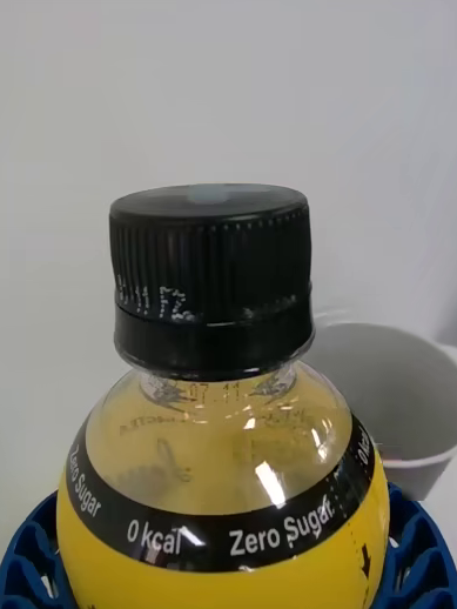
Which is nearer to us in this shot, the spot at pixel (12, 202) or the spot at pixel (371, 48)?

The spot at pixel (12, 202)

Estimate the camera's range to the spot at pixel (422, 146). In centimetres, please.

About 54.1 centimeters

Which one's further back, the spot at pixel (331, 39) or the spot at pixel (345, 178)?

The spot at pixel (345, 178)

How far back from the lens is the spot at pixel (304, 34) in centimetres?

About 37.5 centimeters

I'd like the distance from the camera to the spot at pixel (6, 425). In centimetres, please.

About 33.7 centimeters

